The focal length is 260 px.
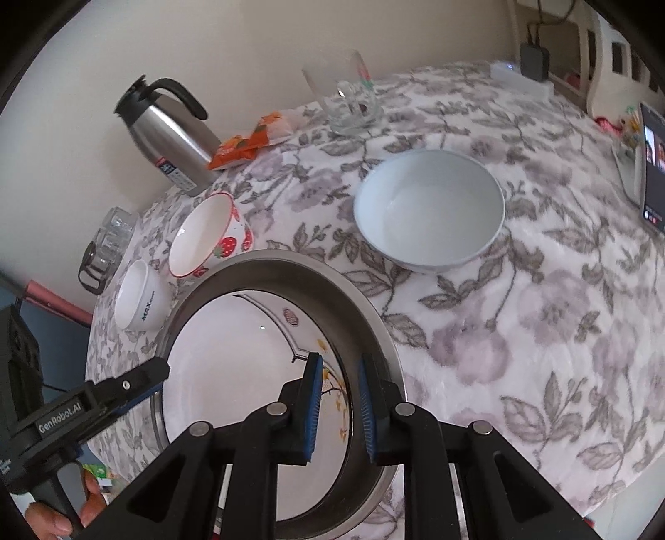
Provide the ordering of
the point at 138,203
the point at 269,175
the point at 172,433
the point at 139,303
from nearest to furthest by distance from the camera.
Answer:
the point at 172,433 → the point at 139,303 → the point at 269,175 → the point at 138,203

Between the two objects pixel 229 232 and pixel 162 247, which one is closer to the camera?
pixel 229 232

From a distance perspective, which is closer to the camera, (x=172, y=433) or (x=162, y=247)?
(x=172, y=433)

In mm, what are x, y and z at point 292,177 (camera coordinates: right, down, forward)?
(-61, -156, 317)

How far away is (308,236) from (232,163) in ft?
0.846

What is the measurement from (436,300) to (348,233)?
4.27 inches

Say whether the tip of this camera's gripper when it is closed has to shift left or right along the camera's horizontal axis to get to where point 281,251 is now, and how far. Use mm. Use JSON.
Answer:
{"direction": "left", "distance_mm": 43}

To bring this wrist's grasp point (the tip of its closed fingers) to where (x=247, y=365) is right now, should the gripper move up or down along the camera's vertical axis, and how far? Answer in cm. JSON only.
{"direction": "down", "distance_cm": 2.3}

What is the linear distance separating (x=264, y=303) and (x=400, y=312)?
10.6 centimetres

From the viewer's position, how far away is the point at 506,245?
0.583ft

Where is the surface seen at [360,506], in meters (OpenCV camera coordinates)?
(0.013, 0.120, 0.106)

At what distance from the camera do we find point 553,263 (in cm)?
15.7

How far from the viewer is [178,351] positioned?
197 mm

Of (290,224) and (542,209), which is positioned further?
(290,224)

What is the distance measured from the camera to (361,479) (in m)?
0.115

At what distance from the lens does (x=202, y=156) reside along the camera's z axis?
374mm

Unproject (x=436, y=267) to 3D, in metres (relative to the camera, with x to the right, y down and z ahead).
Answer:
(0.062, -0.016, 0.152)

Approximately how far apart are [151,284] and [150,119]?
0.957ft

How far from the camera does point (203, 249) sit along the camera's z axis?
31.6 cm

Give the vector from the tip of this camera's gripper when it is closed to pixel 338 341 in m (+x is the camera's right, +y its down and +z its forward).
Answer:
(0.000, -0.007, 0.024)

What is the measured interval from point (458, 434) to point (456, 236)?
157 mm

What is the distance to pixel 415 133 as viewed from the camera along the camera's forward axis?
0.264 m

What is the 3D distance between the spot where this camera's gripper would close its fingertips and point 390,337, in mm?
32

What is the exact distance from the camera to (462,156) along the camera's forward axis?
0.558 ft

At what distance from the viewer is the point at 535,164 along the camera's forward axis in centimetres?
18.9

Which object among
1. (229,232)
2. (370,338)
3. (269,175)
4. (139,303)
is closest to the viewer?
(370,338)

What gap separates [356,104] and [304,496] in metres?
0.404
